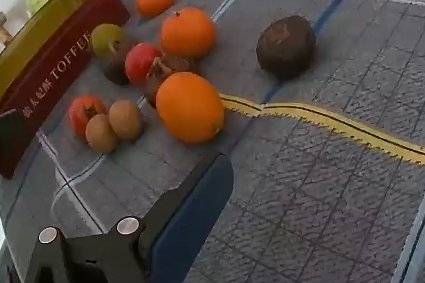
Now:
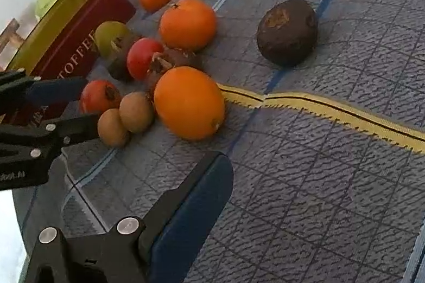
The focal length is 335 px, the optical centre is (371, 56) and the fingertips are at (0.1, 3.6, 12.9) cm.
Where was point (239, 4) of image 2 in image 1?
[237, 17]
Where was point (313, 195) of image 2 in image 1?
[311, 197]
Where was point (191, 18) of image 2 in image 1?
[193, 26]
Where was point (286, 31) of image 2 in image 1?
[286, 45]
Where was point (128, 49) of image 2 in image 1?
[126, 52]
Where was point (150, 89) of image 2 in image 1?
[150, 93]
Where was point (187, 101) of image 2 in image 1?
[190, 105]
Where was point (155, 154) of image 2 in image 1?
[153, 155]
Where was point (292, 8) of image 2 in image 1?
[293, 25]
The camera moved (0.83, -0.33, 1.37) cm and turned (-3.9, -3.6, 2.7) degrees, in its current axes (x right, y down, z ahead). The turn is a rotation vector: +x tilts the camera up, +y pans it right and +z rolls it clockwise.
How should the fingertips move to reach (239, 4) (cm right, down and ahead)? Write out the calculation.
In image 1: (237, 17)
Lens distortion: large, but it has little effect on this depth
Corrected for the turn = (237, 17) rotated by (3.9, 3.6, -2.7) degrees = (258, 1)
Disparity in x = 258 - 239 = 19 px
Pixels from centre = 258 - 371 = -113 px
Depth = (focal length * move right - pixels from centre * move ahead) / disparity = (335 * 0.83 - (-113) * 1.37) / 19 = (278.05 - (-154.81)) / 19 = 432.86 / 19 = 22.8 cm
Right of the camera ~ -9.6 cm
Down from the camera ~ -3.8 cm
From the fingertips = (right, down, depth) - fingertips = (-9.6, -3.8, 22.8) - (0.1, 3.6, 12.9) = (-9.7, -7.4, 9.9) cm
Between the fingers? no
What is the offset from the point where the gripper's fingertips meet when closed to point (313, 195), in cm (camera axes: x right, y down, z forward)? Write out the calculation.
In image 1: (311, 197)
Lens distortion: large, but it has little effect on this depth
Corrected for the turn = (311, 197) rotated by (3.9, 3.6, -2.7) degrees = (340, 172)
Disparity in x = 340 - 313 = 27 px
Pixels from centre = 340 - 371 = -31 px
Depth = (focal length * move right - pixels from centre * move ahead) / disparity = (335 * 0.83 - (-31) * 1.37) / 27 = (278.05 - (-42.47)) / 27 = 320.52 / 27 = 11.9 cm
Right of the camera ~ -2.2 cm
Down from the camera ~ 5.3 cm
From the fingertips = (right, down, depth) - fingertips = (-2.2, 5.3, 11.9) - (0.1, 3.6, 12.9) = (-2.3, 1.7, -1.0) cm
Between the fingers? maybe
